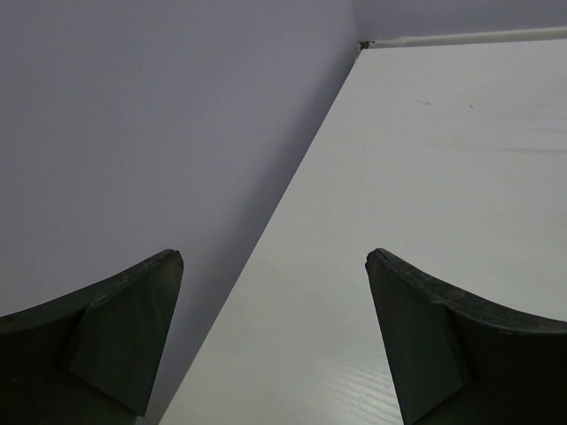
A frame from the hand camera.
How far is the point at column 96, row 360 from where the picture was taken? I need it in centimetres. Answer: 8.5 cm
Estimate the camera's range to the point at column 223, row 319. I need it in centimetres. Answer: 34.1 cm
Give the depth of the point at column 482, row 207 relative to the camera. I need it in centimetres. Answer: 32.6 cm
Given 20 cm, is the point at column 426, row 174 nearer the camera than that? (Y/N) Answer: N
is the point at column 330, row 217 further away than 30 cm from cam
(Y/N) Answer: Y
